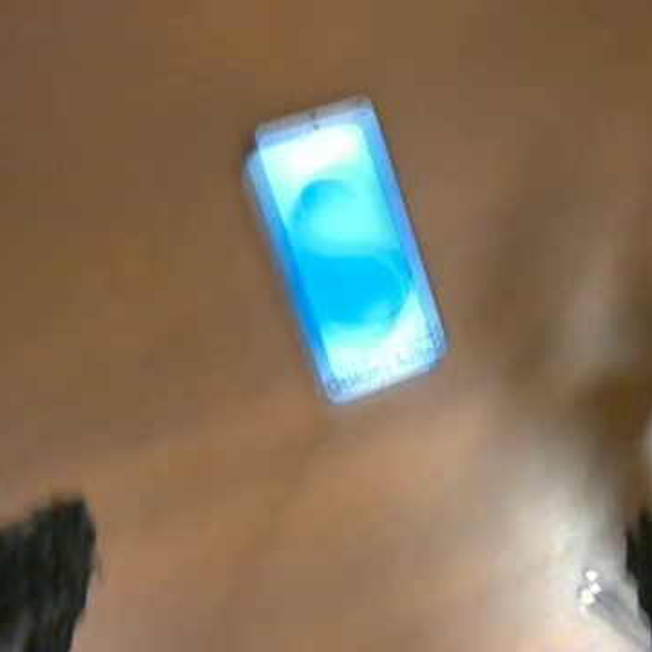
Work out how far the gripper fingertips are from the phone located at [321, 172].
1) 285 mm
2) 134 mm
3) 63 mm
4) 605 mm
1) 285 mm
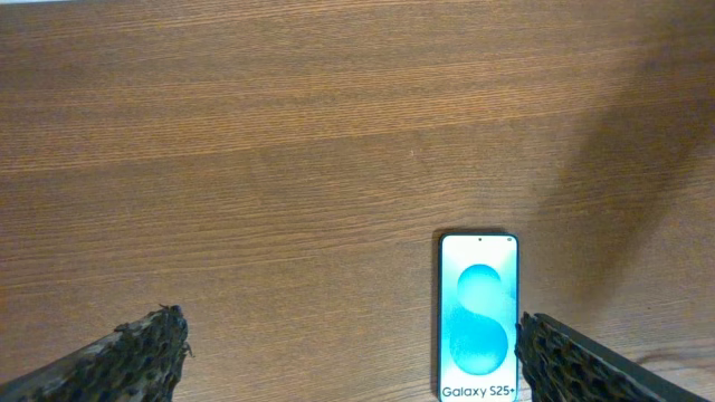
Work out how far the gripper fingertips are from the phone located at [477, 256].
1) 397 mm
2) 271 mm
2) 271 mm
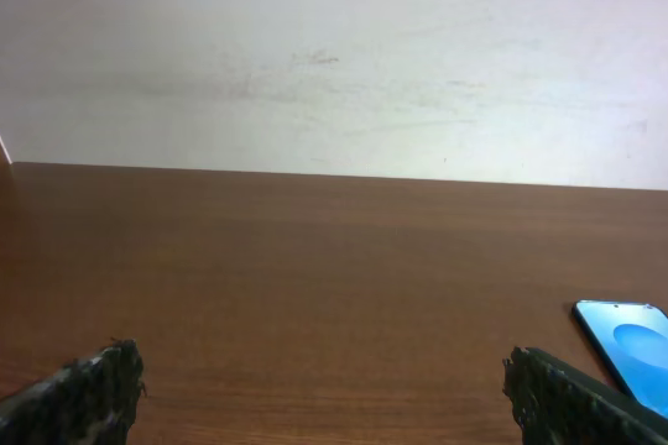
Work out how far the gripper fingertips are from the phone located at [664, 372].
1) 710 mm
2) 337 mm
2) 337 mm
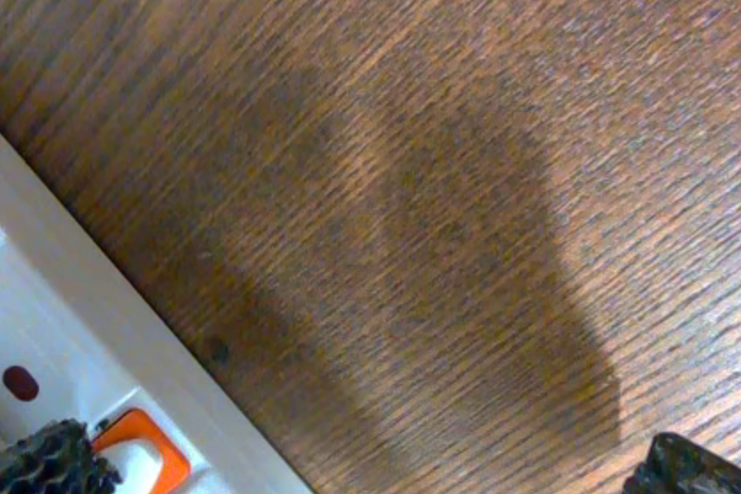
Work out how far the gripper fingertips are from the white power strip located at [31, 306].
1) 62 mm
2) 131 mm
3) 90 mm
1) 62 mm
